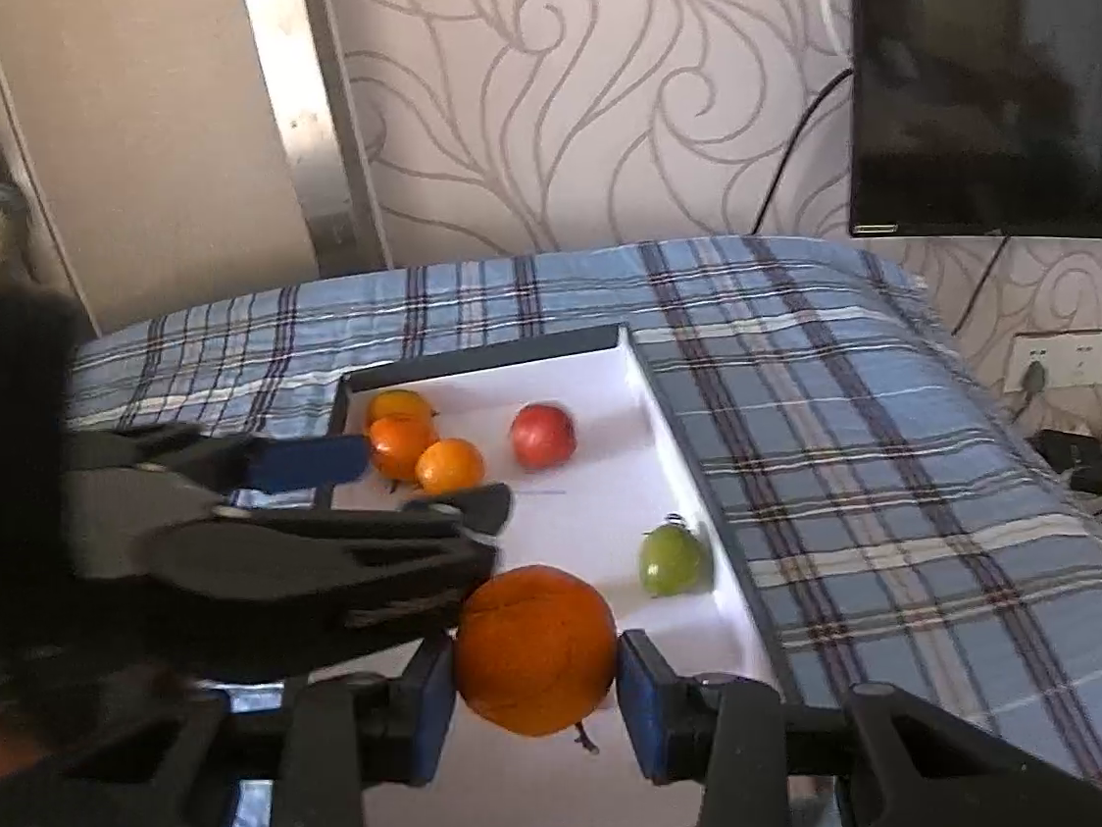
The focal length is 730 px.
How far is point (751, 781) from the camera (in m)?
0.068
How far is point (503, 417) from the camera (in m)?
0.420
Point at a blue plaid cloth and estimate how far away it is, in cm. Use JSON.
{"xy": [862, 476], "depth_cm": 35.2}
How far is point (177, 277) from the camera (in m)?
0.664
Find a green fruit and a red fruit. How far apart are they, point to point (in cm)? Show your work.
Green fruit: pixel (670, 557), depth ≈ 29.4 cm
Red fruit: pixel (544, 435), depth ≈ 37.2 cm
Offset across the image ≈ 7.4 cm
Depth offset = 37.2 − 29.4 = 7.8 cm
Straight-line distance = √(offset across the image² + depth offset²) = √(7.4² + 7.8²) = 10.8 cm
